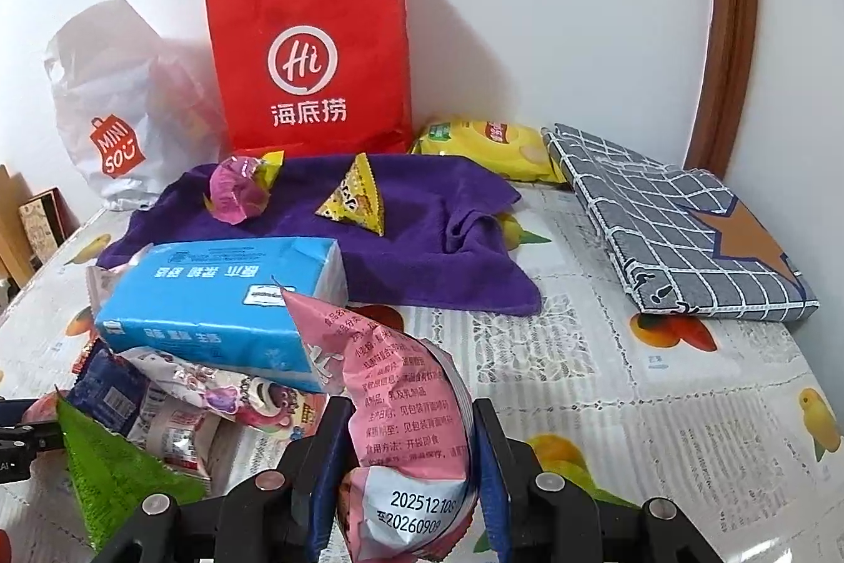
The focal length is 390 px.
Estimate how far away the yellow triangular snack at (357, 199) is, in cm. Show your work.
True size ≈ 5.6 cm
Edges: (350, 223), (369, 162)
Apparent size = √((369 - 350)² + (223 - 162)²) = 64 px
Distance = focal length · true size / apparent size = 390 · 5.6 / 64 = 34.1 cm
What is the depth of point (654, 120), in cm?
44.6
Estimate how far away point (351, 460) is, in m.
0.09
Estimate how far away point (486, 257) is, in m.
0.26
